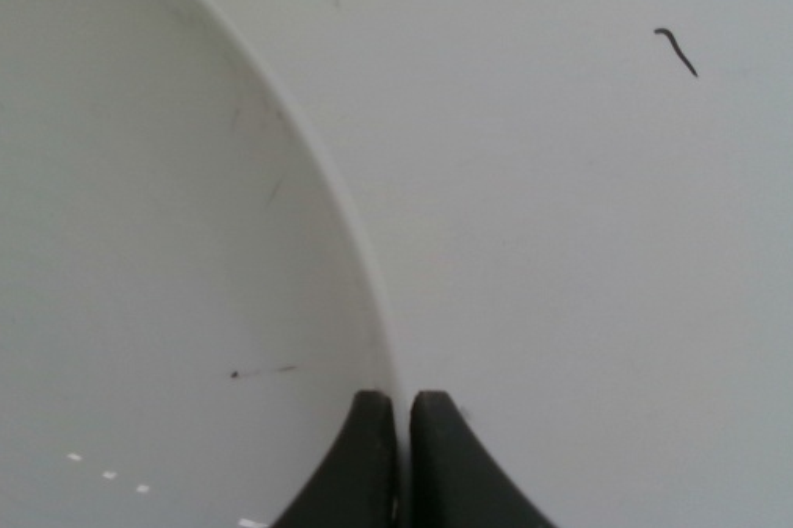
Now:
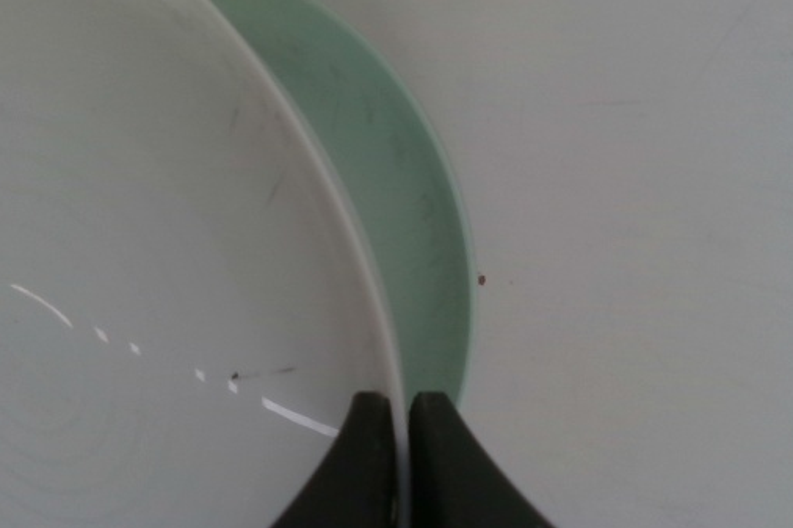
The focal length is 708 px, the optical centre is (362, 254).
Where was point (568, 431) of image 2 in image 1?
out of view
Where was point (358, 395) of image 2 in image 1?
on the gripper
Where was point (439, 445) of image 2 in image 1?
on the gripper
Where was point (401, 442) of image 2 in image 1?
on the gripper
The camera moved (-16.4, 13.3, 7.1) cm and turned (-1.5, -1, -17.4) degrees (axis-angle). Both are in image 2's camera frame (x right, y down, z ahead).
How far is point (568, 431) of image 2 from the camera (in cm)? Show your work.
Same point in image 1: out of view, so can't triangulate
Depth by eye ≈ 18.8 cm
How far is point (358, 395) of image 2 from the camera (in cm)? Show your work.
Same point in image 1: it moves with the camera, so can't triangulate
Depth by eye ≈ 11.5 cm
